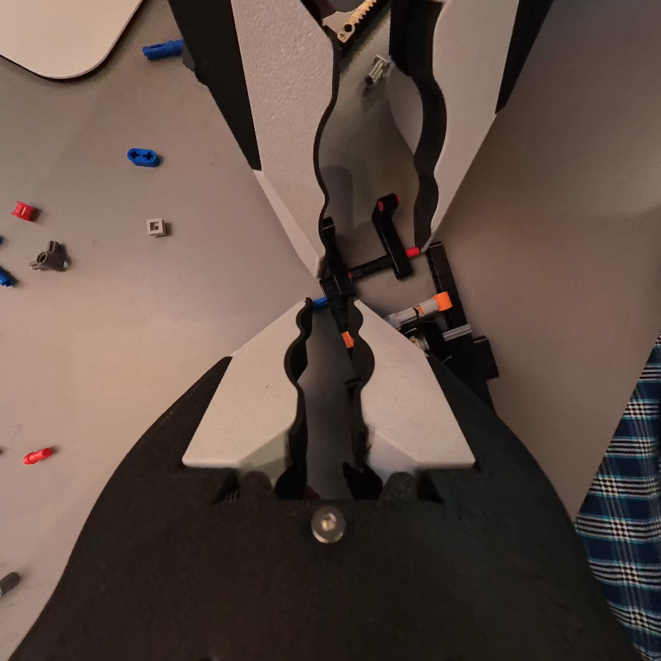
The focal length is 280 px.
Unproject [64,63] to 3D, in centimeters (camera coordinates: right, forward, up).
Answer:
(-14.8, 15.5, 14.9)

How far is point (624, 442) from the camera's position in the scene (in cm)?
15.5

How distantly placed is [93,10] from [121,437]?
0.239 m

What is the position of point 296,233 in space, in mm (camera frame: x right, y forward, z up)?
(-14, 119, 41)

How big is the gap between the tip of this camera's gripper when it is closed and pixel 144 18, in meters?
0.198

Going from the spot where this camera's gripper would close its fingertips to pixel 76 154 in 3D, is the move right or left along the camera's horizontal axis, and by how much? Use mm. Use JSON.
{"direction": "left", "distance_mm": 142}

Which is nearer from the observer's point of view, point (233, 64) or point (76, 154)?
point (233, 64)

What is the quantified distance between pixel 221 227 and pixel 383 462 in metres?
0.146

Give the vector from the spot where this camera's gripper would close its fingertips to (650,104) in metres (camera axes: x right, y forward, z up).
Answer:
(0.192, 0.015, 0.120)

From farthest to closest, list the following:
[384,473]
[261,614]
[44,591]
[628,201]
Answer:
[628,201]
[44,591]
[384,473]
[261,614]

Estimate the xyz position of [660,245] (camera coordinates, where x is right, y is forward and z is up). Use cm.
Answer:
(19.3, 16.2, 4.9)

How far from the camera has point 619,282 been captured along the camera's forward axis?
6.32 inches

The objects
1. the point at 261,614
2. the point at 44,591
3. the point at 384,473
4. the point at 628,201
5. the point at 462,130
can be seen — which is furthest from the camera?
the point at 628,201

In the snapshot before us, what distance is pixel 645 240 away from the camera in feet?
0.532

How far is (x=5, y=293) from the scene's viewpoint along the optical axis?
0.150 m

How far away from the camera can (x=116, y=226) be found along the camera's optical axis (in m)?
0.154

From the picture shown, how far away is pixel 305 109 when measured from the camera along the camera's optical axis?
8.4 cm

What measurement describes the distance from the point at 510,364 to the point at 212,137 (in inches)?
8.38

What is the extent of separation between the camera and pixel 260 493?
0.056 metres

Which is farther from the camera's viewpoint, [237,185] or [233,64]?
[237,185]

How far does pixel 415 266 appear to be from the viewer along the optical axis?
158 mm

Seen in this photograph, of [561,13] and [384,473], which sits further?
[561,13]

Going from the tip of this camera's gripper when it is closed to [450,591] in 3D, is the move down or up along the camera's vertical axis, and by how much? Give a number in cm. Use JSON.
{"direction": "down", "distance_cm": 5.5}

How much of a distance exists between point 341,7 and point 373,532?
14.6 centimetres

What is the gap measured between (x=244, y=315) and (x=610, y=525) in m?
0.227

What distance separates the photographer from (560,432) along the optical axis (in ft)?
0.508

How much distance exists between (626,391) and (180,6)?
0.248 m
